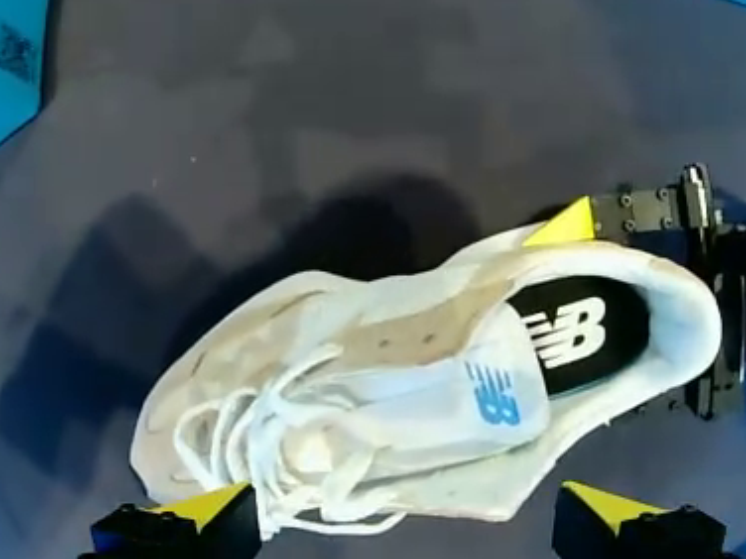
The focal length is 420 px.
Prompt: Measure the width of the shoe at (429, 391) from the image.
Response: 93 mm

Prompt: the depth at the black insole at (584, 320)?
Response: 197 mm

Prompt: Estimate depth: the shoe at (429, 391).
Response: 141 mm

